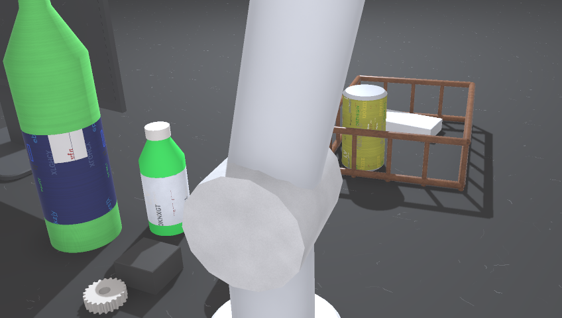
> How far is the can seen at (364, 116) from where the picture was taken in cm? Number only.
76.9
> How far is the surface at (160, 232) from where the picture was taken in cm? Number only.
66.9
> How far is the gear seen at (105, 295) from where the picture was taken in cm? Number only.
54.8
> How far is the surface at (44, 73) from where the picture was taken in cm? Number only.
55.1
